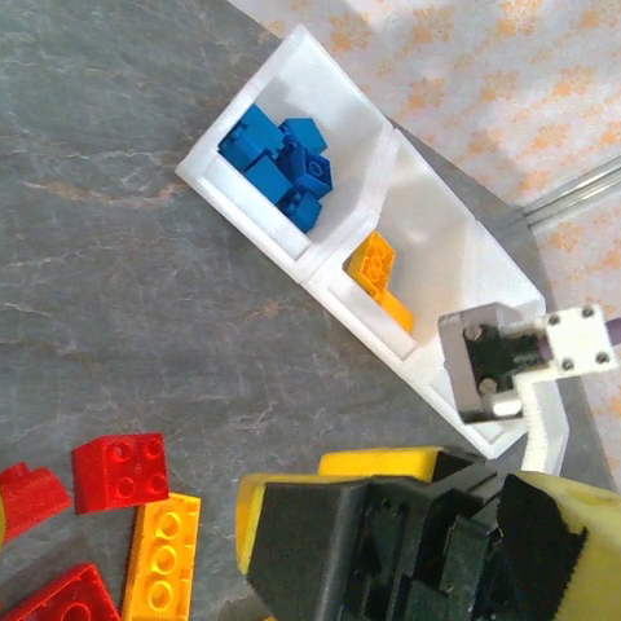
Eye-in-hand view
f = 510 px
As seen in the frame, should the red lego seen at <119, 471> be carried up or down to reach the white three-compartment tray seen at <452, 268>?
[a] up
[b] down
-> [a] up
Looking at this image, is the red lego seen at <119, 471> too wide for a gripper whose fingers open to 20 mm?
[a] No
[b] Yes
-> [b] Yes
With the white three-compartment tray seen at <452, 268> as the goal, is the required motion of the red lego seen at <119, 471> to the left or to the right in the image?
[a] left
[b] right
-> [b] right
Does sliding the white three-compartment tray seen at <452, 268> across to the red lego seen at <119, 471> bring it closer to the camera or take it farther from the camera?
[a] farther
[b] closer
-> [b] closer
